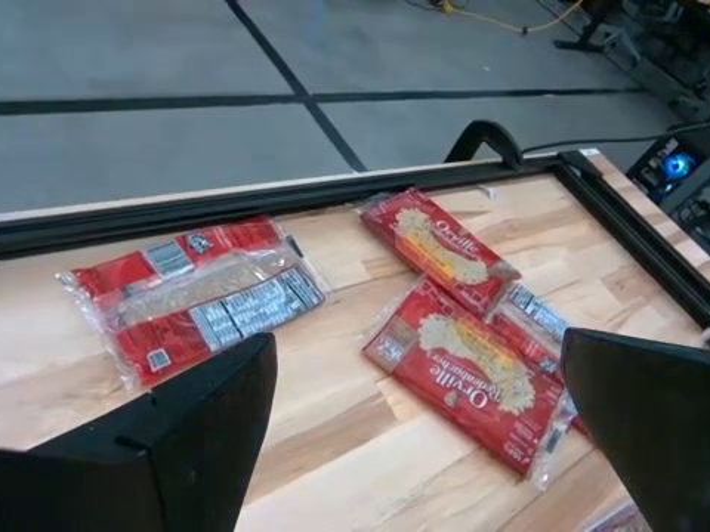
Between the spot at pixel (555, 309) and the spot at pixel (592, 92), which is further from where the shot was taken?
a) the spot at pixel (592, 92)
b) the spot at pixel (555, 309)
a
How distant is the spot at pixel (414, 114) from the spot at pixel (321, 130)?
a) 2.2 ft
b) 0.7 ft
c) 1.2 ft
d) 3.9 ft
a
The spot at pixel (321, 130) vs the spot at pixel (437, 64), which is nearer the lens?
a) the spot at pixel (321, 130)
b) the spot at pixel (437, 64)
a
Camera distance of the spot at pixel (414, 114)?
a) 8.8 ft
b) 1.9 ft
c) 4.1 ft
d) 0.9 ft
a
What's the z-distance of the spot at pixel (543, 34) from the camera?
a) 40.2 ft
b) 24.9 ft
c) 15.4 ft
c
